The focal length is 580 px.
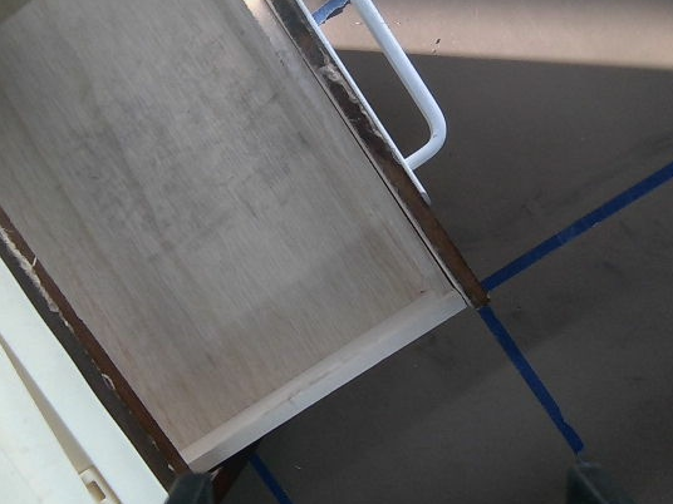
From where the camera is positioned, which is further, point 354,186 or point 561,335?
point 561,335

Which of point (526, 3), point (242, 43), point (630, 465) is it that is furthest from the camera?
point (630, 465)

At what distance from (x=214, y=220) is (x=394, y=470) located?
0.27 meters

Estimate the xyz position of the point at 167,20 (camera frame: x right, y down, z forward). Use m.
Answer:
(-0.099, -0.136, 0.347)

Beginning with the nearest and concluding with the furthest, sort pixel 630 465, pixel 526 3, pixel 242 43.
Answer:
pixel 242 43 → pixel 526 3 → pixel 630 465

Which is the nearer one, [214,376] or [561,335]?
[214,376]

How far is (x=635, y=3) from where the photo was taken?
40.6 cm

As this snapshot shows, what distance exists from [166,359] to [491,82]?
0.30 metres

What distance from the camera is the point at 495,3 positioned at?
0.42 metres

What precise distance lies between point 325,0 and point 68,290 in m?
0.28

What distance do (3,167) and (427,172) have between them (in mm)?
286

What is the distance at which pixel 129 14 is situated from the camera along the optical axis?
0.35 m

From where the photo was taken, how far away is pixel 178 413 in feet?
1.20

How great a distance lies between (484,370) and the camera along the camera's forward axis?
0.46m

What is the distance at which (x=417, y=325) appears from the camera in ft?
0.99

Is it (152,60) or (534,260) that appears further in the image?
(534,260)

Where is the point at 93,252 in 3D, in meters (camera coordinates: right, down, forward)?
(-0.149, 0.000, 0.360)

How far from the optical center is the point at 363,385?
47.4 cm

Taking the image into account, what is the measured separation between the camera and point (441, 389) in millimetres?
463

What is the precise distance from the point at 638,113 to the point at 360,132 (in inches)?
9.77

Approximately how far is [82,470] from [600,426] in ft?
1.22

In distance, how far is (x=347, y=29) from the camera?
442 mm

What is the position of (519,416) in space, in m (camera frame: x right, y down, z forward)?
(0.144, 0.130, 0.455)
